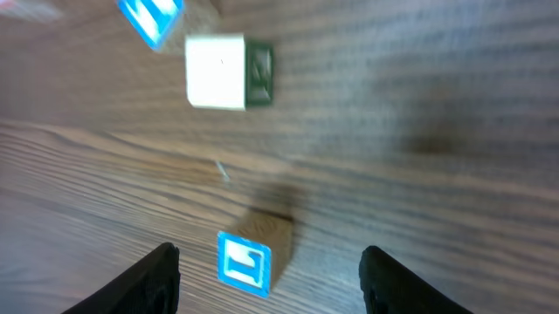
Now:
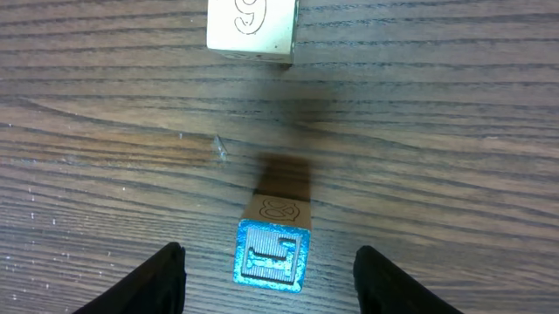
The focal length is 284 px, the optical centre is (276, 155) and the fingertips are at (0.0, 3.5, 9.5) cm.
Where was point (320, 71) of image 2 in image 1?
[294, 112]
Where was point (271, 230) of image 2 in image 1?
[243, 244]
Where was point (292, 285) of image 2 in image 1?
[261, 290]
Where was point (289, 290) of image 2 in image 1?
[259, 293]
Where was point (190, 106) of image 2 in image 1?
[202, 139]
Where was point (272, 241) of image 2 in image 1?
[244, 253]
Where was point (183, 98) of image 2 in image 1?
[197, 132]
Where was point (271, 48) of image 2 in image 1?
[231, 104]
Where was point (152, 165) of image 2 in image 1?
[180, 182]
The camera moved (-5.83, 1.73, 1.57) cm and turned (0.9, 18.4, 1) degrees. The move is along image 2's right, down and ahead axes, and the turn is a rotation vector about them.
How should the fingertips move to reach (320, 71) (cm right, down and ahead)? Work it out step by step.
Same point in image 1: (294, 112)
Lens distortion: small
Corrected for the turn = (294, 112) rotated by (-0.9, -18.4, -1) degrees = (200, 116)
Disparity in x = 200 - 320 = -120 px
Pixels from centre = 200 - 276 = -76 px
Depth = (focal length * move right - pixels from centre * move ahead) / disparity = (284 * (-5.83) - (-76) * 1.57) / (-120) = (-1655.72 - (-119.32)) / (-120) = -1536.4 / (-120) = 12.8 cm
Right of the camera = (x - centre x) * depth / focal length = (320 - 276) * 12.8 / 284 = 2.0 cm
Down from the camera = (y - centre y) * depth / focal length = (71 - 155) * 12.8 / 284 = -3.8 cm
From the fingertips = (right, down, depth) - fingertips = (2.0, -3.8, 12.8) - (0.0, 3.5, 9.5) = (2.0, -7.3, 3.3) cm
Between the fingers? no
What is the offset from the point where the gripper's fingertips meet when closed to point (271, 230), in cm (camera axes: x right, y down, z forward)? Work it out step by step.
Same point in image 1: (243, 244)
Lens distortion: small
Corrected for the turn = (243, 244) rotated by (-0.9, -18.4, -1) degrees = (145, 259)
Disparity in x = 145 - 271 = -126 px
Pixels from centre = 145 - 276 = -131 px
Depth = (focal length * move right - pixels from centre * move ahead) / disparity = (284 * (-5.83) - (-131) * 1.57) / (-126) = (-1655.72 - (-205.67)) / (-126) = -1450.05 / (-126) = 11.5 cm
Right of the camera = (x - centre x) * depth / focal length = (271 - 276) * 11.5 / 284 = -0.2 cm
Down from the camera = (y - centre y) * depth / focal length = (230 - 155) * 11.5 / 284 = 3.0 cm
From the fingertips = (right, down, depth) - fingertips = (-0.2, 3.0, 11.5) - (0.0, 3.5, 9.5) = (-0.2, -0.5, 2.0) cm
Between the fingers? no
